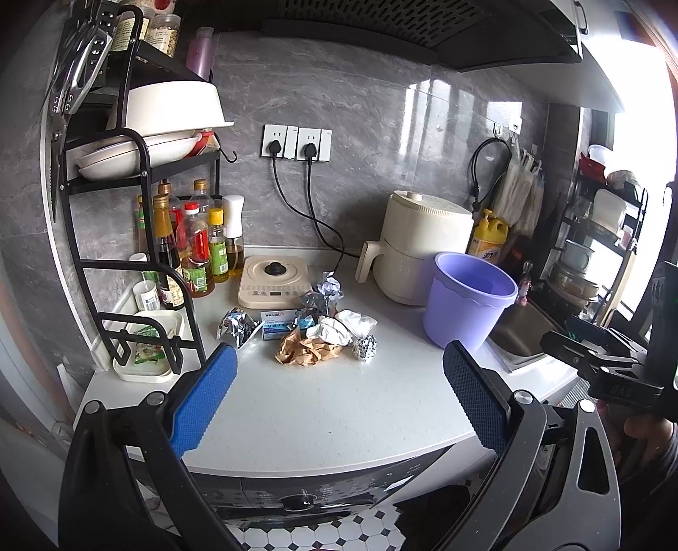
Give me the depth of the spot at [530, 357]. Give it in centimeters. Answer in a sentence. The camera is 48.9 centimeters from the spot at [530, 357].
Looking at this photo, what's the depth of the spot at [460, 382]? Give it in centimeters. Tell me briefly. 9.1 centimeters from the camera.
Given the spot at [433, 321] and the spot at [294, 215], return the one farther from the camera. Answer in a sentence. The spot at [294, 215] is farther.
Has the spot at [314, 224] got more than 100 centimeters of space between it and the camera? Return a boolean. False
How far from the camera would you say the spot at [470, 131] is? Give it in centimeters. Answer in a sentence. That's 66.4 centimeters.
What is the distance between the camera and the spot at [359, 299]? Give it in centimeters. Tell me briefly. Roughly 64.2 centimeters from the viewpoint.
